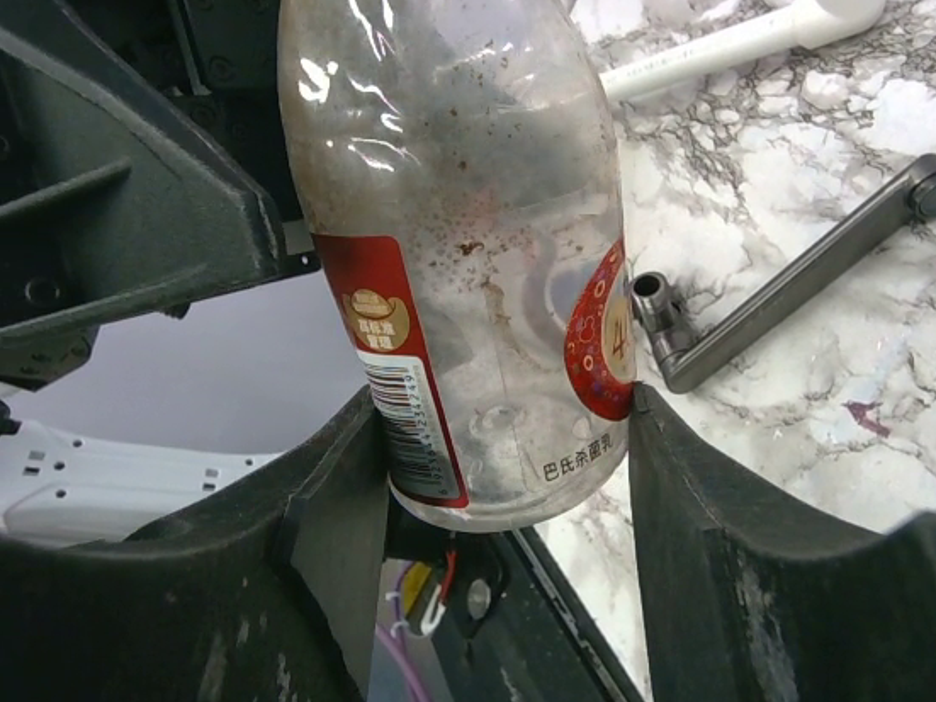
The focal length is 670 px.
Of the two sideways gaps around the white tube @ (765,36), is the gap to the left border the larger one?
yes
To reach the bottle @ (444,106) starting at the white tube, which would be the wrong way to move in the image, right or left?
right
With focus locked on the bottle @ (444,106), does the white tube sit in front of the focus or behind the focus?
behind the focus
